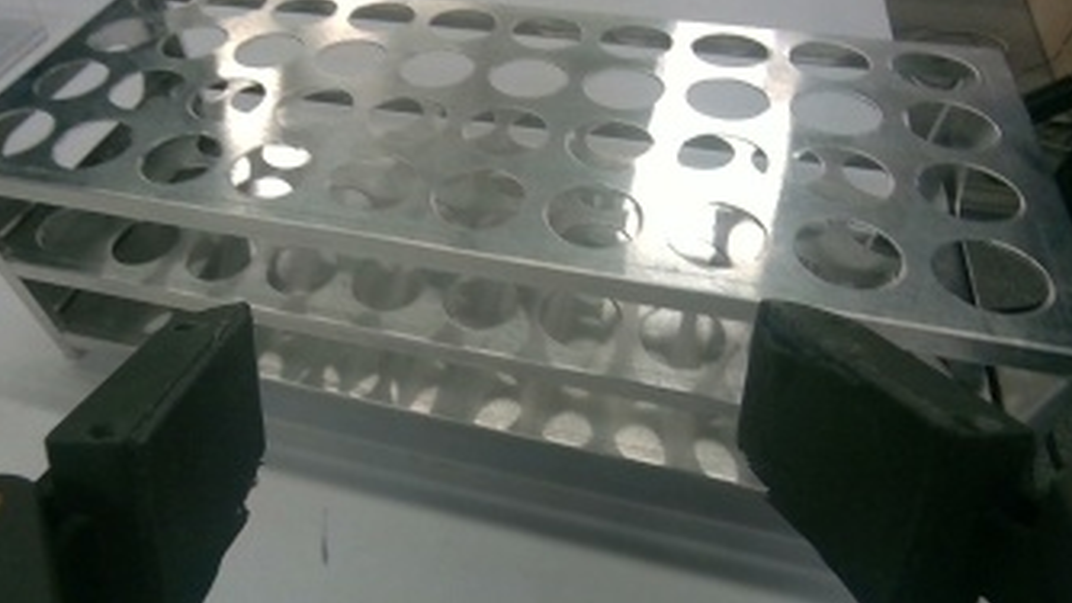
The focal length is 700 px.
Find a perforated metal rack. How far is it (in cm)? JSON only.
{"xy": [502, 194], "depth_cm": 14.7}
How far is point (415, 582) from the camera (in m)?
0.171
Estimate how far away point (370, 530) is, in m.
0.179
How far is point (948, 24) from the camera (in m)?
1.659
